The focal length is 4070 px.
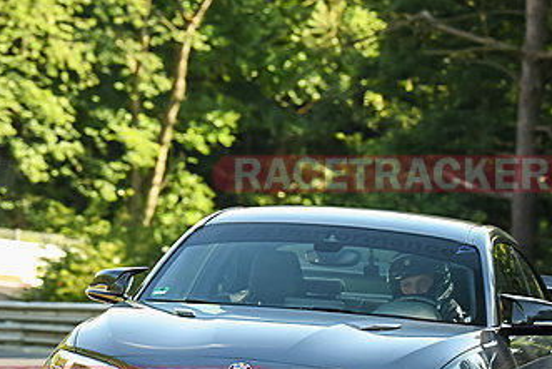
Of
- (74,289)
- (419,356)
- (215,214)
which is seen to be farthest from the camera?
(74,289)

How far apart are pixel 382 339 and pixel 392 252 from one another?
2256 mm

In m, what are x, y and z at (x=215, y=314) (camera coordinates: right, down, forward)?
(-0.27, 0.60, 18.62)

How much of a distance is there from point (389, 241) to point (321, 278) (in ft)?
2.28

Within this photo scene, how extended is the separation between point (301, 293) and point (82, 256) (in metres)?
58.6

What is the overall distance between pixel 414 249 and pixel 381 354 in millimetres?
2803

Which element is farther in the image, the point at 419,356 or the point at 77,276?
the point at 77,276

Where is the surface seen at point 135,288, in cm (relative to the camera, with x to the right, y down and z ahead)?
(-71, 52, 2053)

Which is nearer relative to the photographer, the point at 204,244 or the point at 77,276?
the point at 204,244

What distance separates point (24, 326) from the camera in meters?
69.8

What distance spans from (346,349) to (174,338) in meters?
0.79

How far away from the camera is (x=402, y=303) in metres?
19.4

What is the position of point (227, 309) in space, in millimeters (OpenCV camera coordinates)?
(-226, 584, 18985)

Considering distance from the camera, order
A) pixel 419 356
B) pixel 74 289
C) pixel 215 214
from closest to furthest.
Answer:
pixel 419 356, pixel 215 214, pixel 74 289

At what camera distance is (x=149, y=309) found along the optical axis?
1903 centimetres

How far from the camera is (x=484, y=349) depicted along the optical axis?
18.6 metres

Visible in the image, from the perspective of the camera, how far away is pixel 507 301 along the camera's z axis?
20.2m

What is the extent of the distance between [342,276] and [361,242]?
1.52 feet

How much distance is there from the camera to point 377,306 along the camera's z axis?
19.3 meters

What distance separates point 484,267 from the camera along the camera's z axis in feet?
66.2

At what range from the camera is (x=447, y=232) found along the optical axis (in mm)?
20685

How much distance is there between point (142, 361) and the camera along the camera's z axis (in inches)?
686
